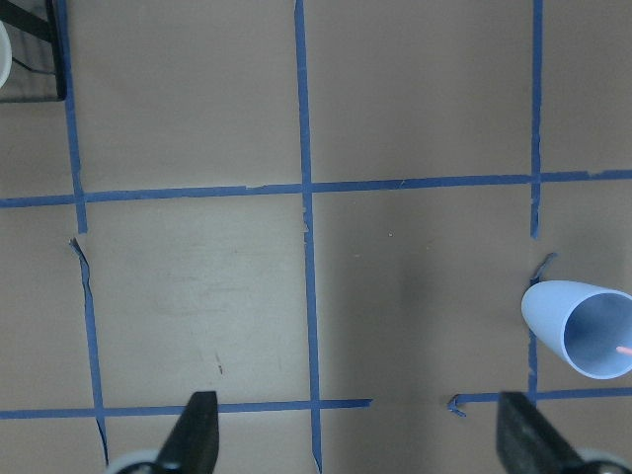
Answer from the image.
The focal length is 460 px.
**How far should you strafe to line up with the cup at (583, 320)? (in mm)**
right by 256

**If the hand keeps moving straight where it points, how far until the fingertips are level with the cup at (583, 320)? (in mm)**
305

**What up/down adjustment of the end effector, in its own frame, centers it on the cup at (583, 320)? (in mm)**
down by 61

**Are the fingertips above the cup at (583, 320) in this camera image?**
no

